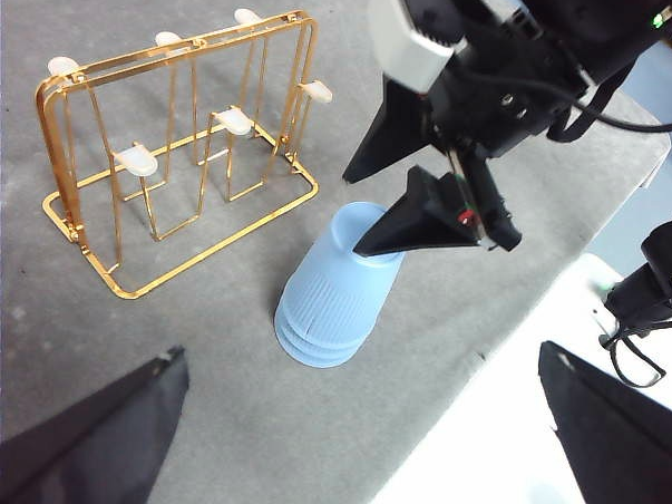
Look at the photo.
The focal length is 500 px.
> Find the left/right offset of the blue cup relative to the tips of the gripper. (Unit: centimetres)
left by 2.2
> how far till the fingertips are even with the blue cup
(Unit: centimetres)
22.4
